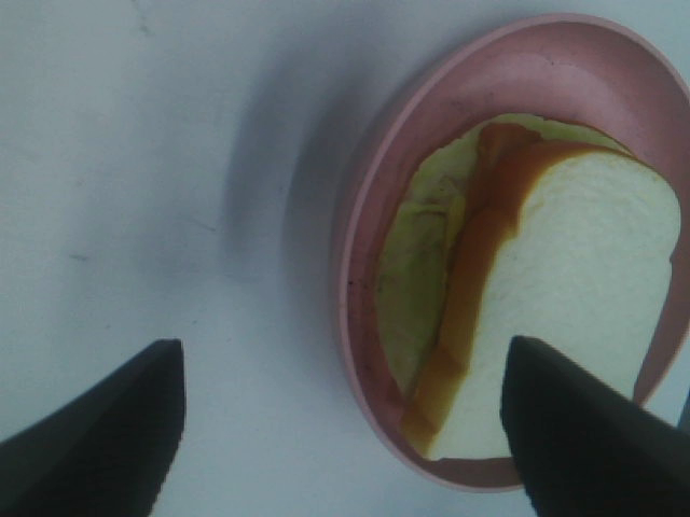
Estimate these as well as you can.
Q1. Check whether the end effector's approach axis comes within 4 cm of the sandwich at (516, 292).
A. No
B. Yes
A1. A

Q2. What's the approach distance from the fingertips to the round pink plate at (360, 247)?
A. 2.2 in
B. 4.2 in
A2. B

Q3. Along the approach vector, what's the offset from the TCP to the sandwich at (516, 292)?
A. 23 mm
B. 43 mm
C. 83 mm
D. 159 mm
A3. C

